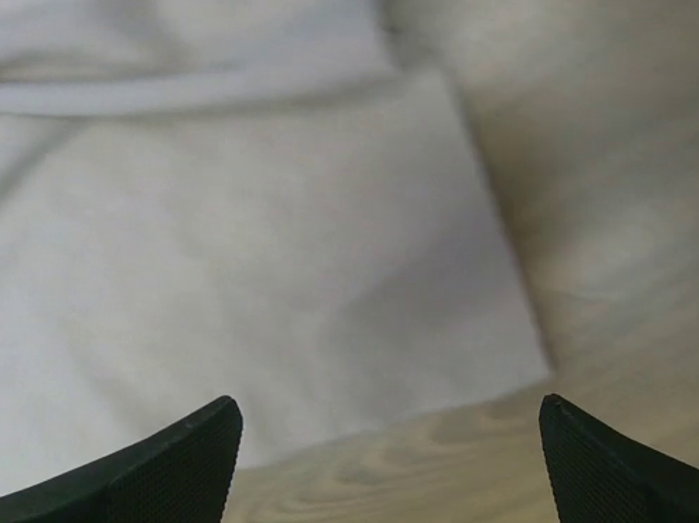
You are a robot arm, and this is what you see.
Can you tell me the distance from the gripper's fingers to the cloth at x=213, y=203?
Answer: 0.09m in a straight line.
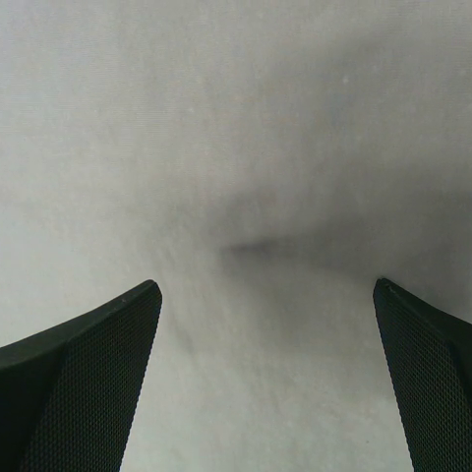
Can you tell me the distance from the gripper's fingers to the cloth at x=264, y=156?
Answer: 0.05m in a straight line.
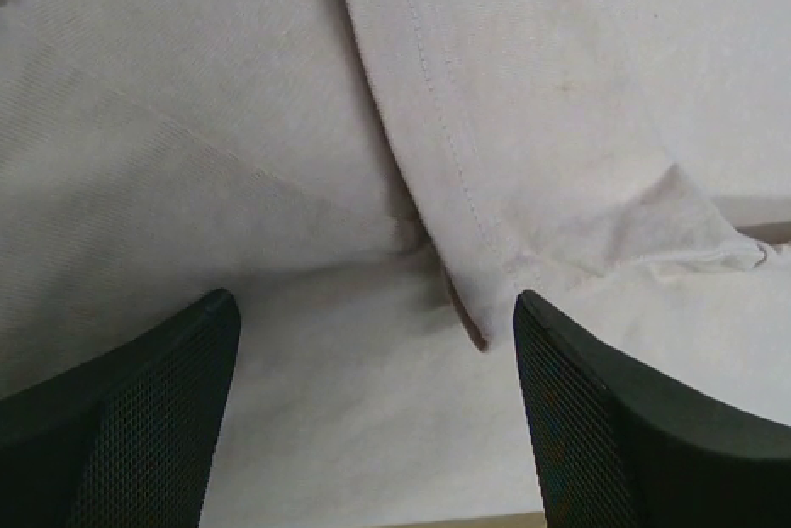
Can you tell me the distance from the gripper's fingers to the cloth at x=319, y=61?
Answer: 0.06m in a straight line.
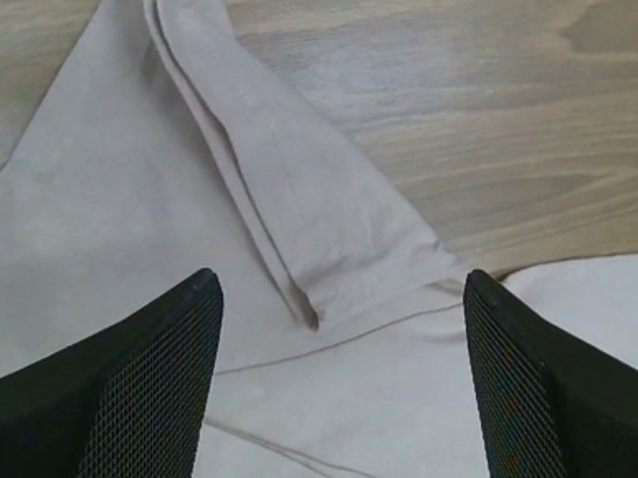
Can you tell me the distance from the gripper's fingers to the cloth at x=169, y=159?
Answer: 0.11m in a straight line.
